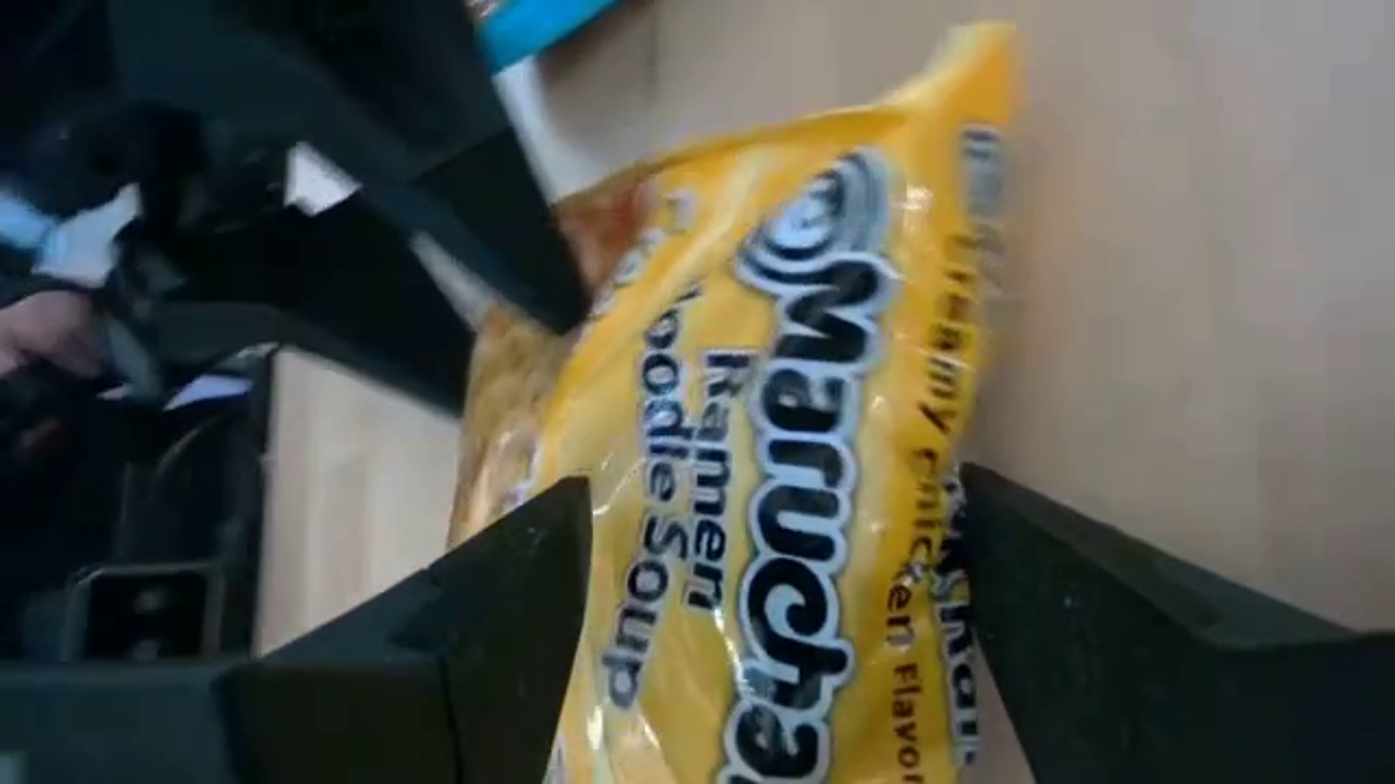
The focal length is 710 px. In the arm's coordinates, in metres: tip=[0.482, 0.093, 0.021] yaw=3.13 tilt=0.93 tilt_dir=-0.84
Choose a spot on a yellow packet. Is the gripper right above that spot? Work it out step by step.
Yellow packet: at (763, 414)
Going straight down, the gripper lands at: (765, 514)
Gap right in the picture ≈ 0.011 m
Gap up in the picture ≈ 0.011 m
Picture right, in the arm's axes = (cos(yaw), sin(yaw)) = (cos(3.13), sin(3.13)) = (-1.000, 0.012)
Picture up, in the arm's axes = (-sin(yaw), cos(yaw)) = (-0.012, -1.000)
Move = gap right * picture right + gap up * picture up = 0.011 * (-1.000, 0.012) + 0.011 * (-0.012, -1.000) = (-0.011, -0.011) m
Target = tip + move = (0.482, 0.093) + (-0.011, -0.011) = (0.471, 0.082) m
Length of the move = sqrt((-0.011)^2 + (-0.011)^2) = 0.016 m
Lined up (within 0.02 m)? 0.016 < 0.02, so yes
